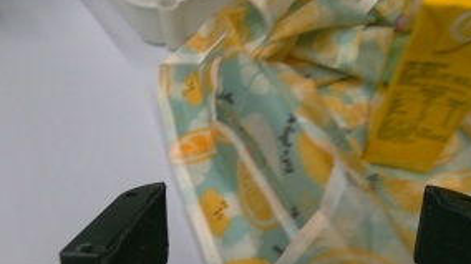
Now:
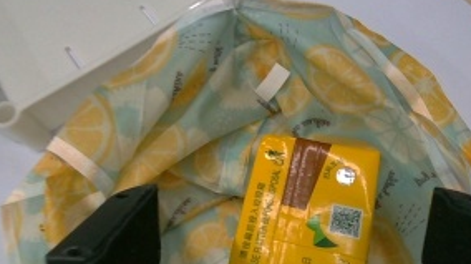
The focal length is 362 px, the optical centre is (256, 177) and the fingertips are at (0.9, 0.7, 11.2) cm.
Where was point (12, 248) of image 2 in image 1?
[164, 99]
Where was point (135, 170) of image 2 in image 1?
[286, 24]
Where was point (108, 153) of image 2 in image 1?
out of view
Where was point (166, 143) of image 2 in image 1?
[307, 11]
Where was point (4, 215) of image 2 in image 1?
[159, 73]
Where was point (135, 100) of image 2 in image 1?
out of view
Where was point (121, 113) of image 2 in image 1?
out of view
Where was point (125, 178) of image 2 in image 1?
[278, 29]
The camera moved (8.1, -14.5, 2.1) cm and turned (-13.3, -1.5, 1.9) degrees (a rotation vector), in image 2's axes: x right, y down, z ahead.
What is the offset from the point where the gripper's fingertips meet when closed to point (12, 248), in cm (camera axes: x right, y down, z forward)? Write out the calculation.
In image 1: (164, 99)
Lens distortion: small
Without the rotation = (164, 99) rotated by (13.3, 1.5, -1.9) degrees = (163, 9)
Disparity in y = 9 - 248 = -239 px
Pixels from centre = 9 - 177 = -168 px
Depth = (focal length × move down - pixels from centre × move ahead) / disparity = (362 × (-14.5) - (-168) × 2.1) / (-239) = (-5249 - (-352.8)) / (-239) = -4896.2 / (-239) = 20.5 cm
Right of the camera ≈ -14.0 cm
Down from the camera ≈ 4.1 cm
Offset = (right, down, depth) - fingertips = (-14.0, 4.1, 20.5) - (0.9, 0.7, 11.2) = (-14.9, 3.4, 9.3) cm
If I closed now, would that point be between the fingertips? no
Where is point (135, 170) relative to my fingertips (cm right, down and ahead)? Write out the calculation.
In image 1: (286, 24)
Lens distortion: small
Without the rotation = (286, 24) rotated by (13.3, 1.5, -1.9) degrees = (293, -90)
Disparity in y = -90 - 170 = -260 px
Pixels from centre = -90 - 177 = -267 px
Depth = (focal length × move down - pixels from centre × move ahead) / disparity = (362 × (-14.5) - (-267) × 2.1) / (-260) = (-5249 - (-560.7)) / (-260) = -4688.3 / (-260) = 18.0 cm
Right of the camera = (x - centre x) × depth / focal length = (135 - 256) × 18.0 / 362 = -6.0 cm
Down from the camera = (y - centre y) × depth / focal length = (170 - 177) × 18.0 / 362 = -0.3 cm
Offset = (right, down, depth) - fingertips = (-6.0, -0.3, 18.0) - (0.9, 0.7, 11.2) = (-6.9, -1.0, 6.8) cm
If I closed now, would that point be between the fingertips? no
